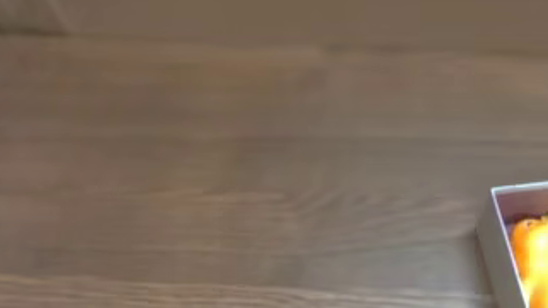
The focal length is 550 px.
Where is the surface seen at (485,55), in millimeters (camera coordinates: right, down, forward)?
(309, -145, 771)

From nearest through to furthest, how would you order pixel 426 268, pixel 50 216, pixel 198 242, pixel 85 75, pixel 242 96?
pixel 426 268
pixel 198 242
pixel 50 216
pixel 242 96
pixel 85 75

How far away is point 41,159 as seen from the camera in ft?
2.475

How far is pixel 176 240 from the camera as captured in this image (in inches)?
26.11

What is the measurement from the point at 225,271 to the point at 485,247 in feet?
0.960

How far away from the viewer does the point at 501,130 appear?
69.5 cm

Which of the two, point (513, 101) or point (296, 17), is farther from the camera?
point (296, 17)

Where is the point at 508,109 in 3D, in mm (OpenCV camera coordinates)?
(318, -61, 713)

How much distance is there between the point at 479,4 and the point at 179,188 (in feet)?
1.500

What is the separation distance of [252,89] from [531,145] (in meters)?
0.384

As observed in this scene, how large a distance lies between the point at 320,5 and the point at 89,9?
12.92 inches

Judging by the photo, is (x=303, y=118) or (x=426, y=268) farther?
(x=303, y=118)

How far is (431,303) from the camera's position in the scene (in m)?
0.579

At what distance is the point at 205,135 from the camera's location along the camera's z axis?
74.7 centimetres

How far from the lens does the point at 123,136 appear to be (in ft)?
2.492

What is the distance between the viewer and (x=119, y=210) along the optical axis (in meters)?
0.697

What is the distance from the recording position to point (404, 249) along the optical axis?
62.0 cm

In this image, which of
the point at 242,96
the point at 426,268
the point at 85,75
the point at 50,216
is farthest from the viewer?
the point at 85,75

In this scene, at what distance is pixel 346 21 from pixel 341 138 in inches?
6.89

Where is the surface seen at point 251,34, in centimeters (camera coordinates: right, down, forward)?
(-3.0, -17.2, 82.4)

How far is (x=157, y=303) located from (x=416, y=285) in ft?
0.926

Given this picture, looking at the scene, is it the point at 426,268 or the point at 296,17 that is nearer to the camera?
the point at 426,268

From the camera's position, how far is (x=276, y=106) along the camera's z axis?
76.0cm
